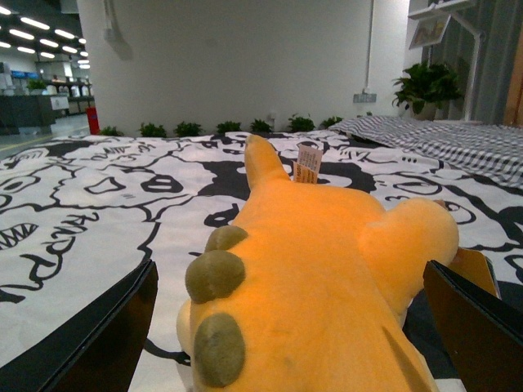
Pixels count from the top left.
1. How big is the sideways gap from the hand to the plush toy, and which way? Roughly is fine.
2 cm to the right
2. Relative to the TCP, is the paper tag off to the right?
Yes
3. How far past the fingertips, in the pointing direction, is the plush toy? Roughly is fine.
Approximately 3 cm
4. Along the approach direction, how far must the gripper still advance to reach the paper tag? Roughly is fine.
Approximately 18 cm
